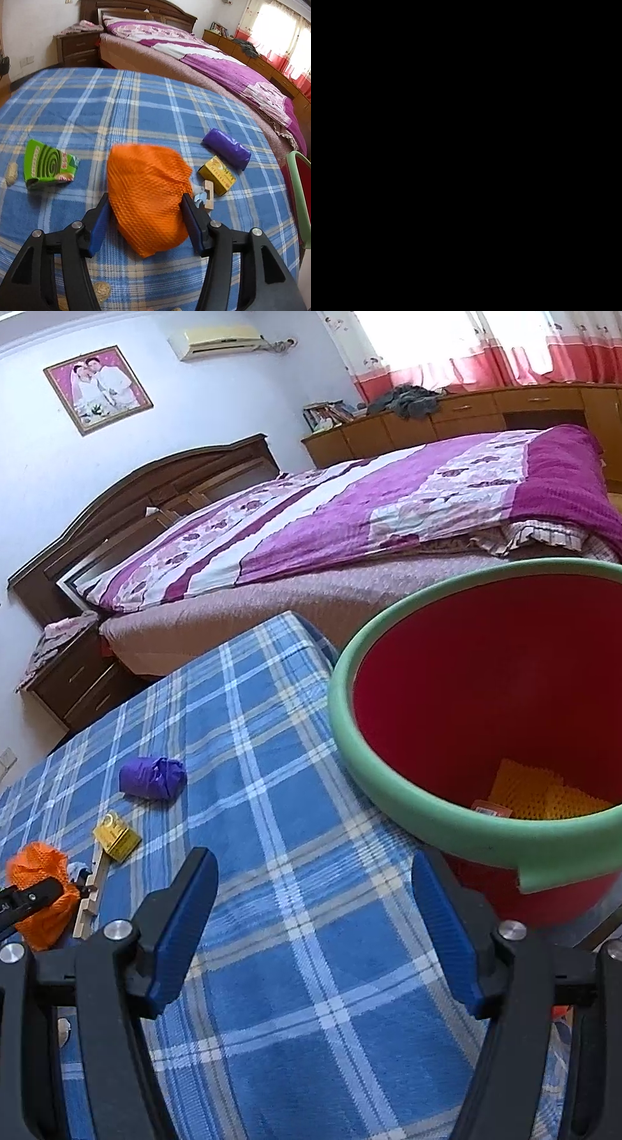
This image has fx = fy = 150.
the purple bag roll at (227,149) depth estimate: 18 centimeters
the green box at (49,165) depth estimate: 12 centimeters
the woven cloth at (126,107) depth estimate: 21 centimeters
